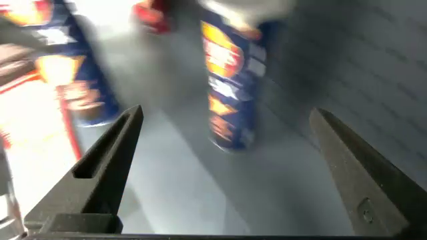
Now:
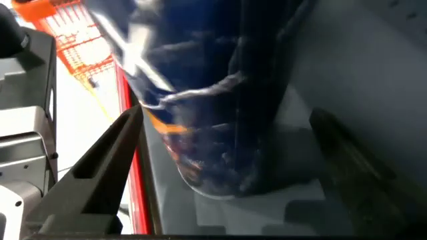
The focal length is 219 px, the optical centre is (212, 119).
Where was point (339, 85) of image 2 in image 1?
hidden
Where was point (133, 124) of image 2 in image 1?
on the gripper
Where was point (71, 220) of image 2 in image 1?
on the gripper
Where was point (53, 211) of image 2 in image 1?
on the gripper
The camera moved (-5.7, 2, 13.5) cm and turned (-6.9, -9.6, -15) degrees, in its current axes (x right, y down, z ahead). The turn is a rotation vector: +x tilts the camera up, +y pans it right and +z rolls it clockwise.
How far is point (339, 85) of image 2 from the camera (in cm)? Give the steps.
In image 1: hidden, so can't triangulate
Depth by eye ≈ 21.8 cm
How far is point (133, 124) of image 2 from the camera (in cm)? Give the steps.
In image 1: it moves with the camera, so can't triangulate
Depth by eye ≈ 10.5 cm
